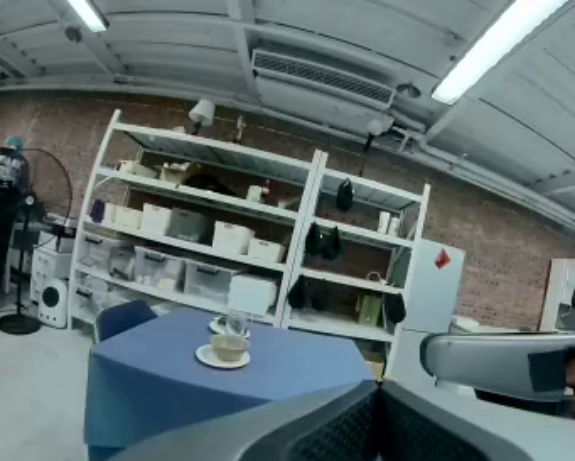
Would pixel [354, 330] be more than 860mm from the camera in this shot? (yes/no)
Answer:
Yes.
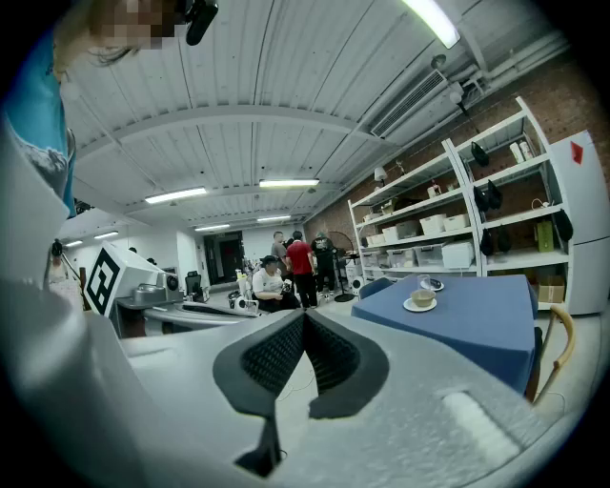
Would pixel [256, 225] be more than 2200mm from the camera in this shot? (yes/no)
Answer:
Yes.
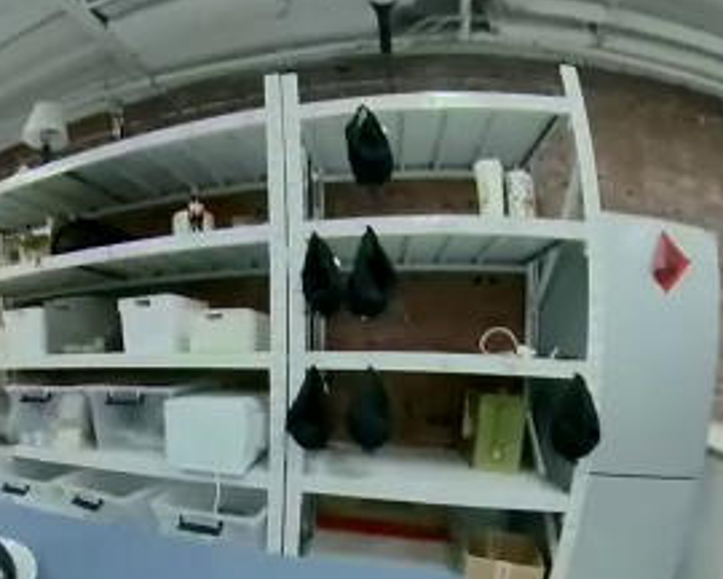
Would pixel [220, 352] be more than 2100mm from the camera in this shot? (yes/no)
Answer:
No.
